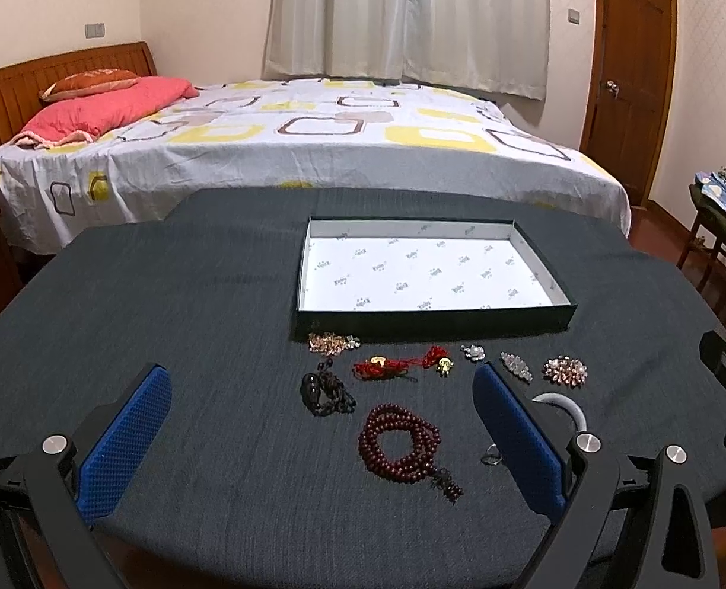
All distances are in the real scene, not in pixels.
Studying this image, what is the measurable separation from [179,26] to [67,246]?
6.600ft

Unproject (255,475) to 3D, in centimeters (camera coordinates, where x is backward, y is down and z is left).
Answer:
(-25.4, 14.4, 8.0)

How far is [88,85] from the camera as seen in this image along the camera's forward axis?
3.118 ft

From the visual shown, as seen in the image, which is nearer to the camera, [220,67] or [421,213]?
[421,213]

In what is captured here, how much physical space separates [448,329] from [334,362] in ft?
0.430

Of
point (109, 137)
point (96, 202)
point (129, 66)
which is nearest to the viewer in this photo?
point (96, 202)

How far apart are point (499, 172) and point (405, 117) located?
0.423 m

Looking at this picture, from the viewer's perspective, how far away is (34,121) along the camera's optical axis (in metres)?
0.847

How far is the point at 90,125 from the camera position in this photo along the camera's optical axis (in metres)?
0.875

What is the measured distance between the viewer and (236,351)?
35.6cm

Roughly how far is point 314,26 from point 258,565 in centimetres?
220.9

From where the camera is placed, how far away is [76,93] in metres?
0.936

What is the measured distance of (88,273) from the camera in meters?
0.432

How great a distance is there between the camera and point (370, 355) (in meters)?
0.366

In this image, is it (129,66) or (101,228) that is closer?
(101,228)

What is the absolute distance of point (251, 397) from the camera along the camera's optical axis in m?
0.314

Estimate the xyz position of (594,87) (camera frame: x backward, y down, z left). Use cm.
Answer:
(-174.4, -127.5, -155.4)

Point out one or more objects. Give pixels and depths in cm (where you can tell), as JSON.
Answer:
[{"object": "table", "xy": [115, 309], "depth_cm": 38.2}, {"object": "black bead string", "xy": [326, 394]}, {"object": "bed", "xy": [299, 143], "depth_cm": 74.5}, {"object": "white bangle", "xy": [563, 406]}, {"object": "red cord charm", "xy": [391, 368]}, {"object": "gold pearl brooch", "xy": [564, 371], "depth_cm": 34.3}]
